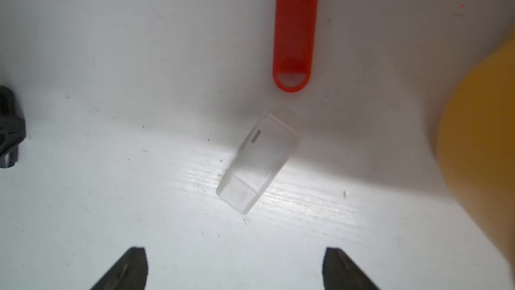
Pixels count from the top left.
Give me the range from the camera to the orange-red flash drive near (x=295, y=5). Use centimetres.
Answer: The depth is 10.4 cm.
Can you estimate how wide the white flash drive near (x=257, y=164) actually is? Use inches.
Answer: I'd say 0.9 in.
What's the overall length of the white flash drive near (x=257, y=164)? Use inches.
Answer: 2.3 in end to end.
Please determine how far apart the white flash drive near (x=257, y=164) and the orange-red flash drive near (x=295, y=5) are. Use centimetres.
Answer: ~7.1 cm
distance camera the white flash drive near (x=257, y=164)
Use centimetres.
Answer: It's about 12.9 cm away.
